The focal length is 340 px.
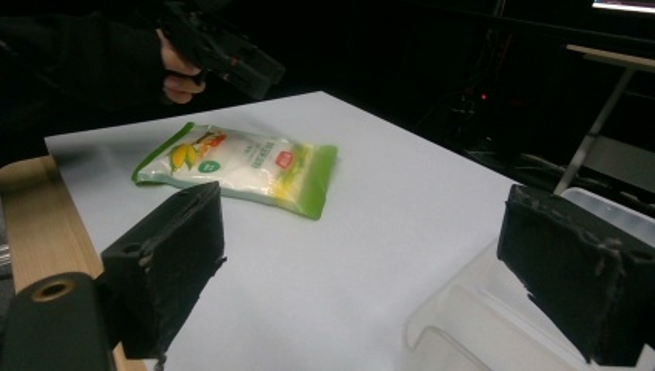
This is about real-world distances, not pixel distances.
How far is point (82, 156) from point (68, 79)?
14.8 cm

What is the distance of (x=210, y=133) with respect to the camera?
0.458 metres

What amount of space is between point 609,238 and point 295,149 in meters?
0.410

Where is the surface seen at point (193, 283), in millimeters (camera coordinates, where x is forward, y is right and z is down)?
(78, -31, 23)

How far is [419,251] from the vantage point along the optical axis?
0.348 meters

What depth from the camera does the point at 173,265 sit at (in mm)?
69

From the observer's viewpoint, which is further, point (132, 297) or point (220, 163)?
point (220, 163)

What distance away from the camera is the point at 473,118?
205.7 centimetres

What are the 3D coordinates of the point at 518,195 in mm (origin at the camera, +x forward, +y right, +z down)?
(85, 48, 3)

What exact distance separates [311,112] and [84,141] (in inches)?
14.55

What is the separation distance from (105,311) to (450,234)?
36.6 centimetres

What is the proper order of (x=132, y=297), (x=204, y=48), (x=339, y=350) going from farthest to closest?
(x=204, y=48) > (x=339, y=350) > (x=132, y=297)

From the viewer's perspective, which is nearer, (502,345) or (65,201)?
(502,345)

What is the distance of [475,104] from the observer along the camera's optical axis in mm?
2027

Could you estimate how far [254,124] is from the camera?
1.884 ft

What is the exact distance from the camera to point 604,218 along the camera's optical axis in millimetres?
291

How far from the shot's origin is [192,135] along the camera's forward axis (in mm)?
457

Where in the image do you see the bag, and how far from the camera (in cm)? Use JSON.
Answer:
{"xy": [240, 166], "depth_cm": 40.1}
